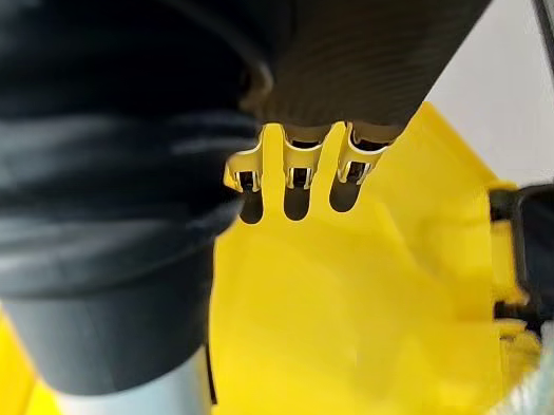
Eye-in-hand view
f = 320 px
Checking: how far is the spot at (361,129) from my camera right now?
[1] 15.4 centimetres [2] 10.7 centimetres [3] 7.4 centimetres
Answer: 2
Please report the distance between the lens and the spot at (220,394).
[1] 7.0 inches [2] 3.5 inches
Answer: 1
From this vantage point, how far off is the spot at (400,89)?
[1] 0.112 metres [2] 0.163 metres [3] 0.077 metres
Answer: 3
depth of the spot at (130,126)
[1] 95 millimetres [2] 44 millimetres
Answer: 2
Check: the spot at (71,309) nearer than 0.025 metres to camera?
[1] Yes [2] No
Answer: 2
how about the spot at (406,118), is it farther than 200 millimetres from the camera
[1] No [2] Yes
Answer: 1
